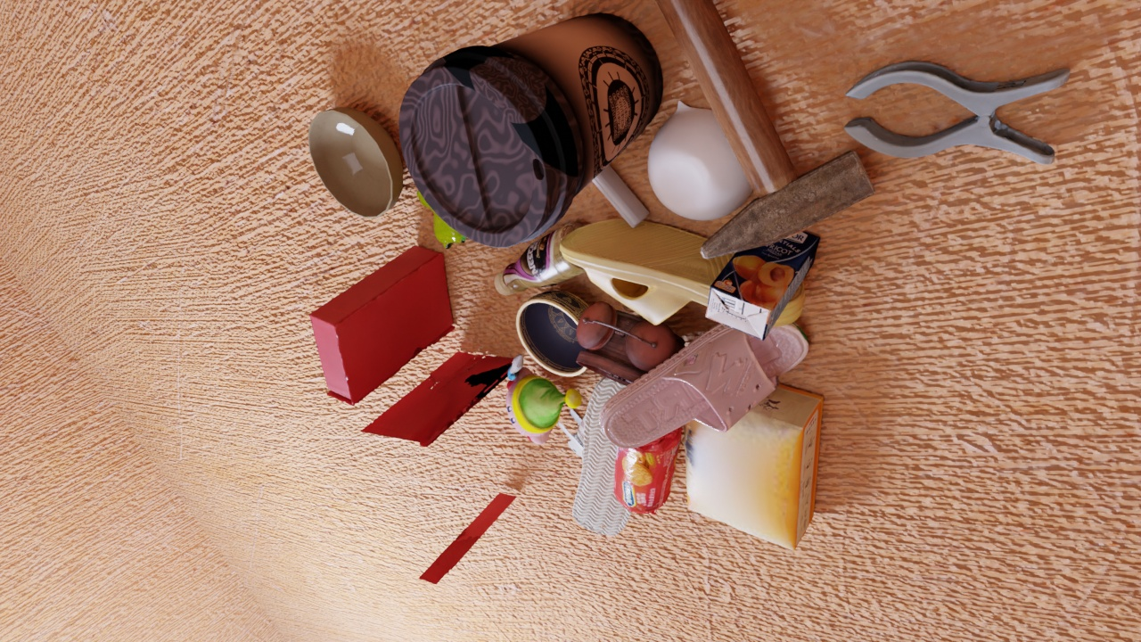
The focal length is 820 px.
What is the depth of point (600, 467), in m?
1.080
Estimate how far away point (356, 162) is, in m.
1.067
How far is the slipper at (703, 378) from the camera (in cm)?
86.2
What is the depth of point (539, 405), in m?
1.054
